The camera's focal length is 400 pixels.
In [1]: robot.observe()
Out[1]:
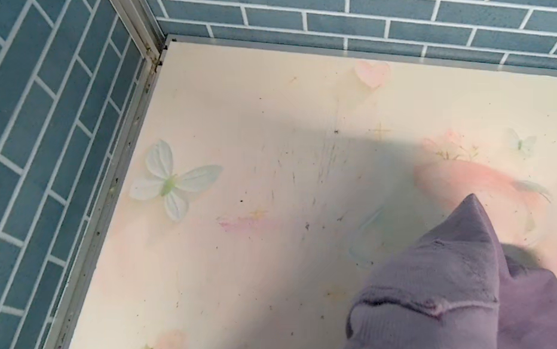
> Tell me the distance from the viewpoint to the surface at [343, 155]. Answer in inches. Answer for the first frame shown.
21.2 inches
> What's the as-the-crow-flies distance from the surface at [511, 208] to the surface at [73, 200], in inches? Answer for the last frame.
22.4 inches
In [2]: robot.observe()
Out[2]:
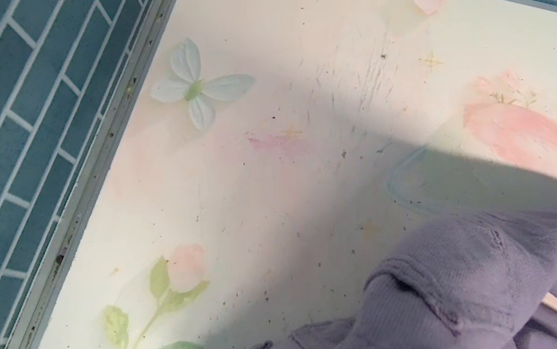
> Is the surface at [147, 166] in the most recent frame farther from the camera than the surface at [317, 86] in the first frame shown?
No
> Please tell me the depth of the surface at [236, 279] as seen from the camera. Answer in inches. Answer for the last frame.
16.6 inches
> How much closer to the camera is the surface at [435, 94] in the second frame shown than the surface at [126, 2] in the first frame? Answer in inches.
5.2 inches
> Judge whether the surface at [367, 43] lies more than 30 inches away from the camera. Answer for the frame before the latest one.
No
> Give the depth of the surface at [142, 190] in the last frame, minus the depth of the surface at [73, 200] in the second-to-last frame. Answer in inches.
-4.5 inches
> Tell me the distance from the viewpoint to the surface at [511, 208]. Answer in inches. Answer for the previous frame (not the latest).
18.9 inches
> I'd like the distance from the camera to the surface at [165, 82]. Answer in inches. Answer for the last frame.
19.6 inches
